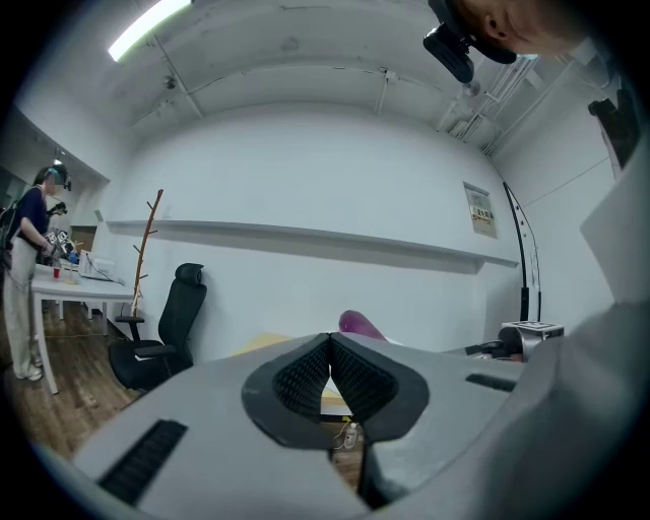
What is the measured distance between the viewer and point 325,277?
1.157m

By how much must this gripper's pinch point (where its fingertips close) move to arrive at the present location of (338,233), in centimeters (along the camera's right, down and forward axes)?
(7.5, -23.8, 95.6)

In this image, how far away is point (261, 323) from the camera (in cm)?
107.5

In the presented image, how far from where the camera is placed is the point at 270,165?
3.771 feet

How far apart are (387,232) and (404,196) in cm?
37.5

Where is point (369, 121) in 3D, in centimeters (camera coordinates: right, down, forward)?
(45.6, -149.6, 129.6)

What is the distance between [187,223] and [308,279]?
50.17 inches

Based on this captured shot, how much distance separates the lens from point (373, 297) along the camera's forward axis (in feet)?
3.723

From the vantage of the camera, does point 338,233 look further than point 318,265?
No

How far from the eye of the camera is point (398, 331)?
1086 millimetres

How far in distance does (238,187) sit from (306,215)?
659 millimetres

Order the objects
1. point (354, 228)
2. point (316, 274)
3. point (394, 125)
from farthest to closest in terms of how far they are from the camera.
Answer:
point (394, 125), point (316, 274), point (354, 228)

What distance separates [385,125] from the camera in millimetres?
1294

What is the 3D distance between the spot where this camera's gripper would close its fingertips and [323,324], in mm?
1068

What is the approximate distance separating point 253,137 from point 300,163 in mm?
674

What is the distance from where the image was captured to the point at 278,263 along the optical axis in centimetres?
117.0

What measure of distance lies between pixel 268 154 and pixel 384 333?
1804 millimetres

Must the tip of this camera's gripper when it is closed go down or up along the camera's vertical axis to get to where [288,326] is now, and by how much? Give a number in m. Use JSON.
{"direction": "down", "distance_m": 0.453}

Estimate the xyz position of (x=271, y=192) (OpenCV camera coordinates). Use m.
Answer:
(-0.429, -0.519, 1.096)

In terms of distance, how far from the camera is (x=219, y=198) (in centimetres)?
108.4

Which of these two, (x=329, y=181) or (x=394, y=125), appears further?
(x=394, y=125)

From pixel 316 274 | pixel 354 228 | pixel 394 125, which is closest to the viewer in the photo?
pixel 354 228

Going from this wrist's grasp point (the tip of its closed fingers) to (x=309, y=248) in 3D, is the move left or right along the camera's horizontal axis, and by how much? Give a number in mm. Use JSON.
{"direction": "left", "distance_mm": 148}

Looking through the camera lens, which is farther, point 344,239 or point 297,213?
point 344,239

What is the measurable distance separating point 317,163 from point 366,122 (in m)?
0.838

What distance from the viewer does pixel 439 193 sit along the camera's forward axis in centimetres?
114.2

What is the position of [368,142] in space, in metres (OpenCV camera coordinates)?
(0.390, -1.107, 1.222)
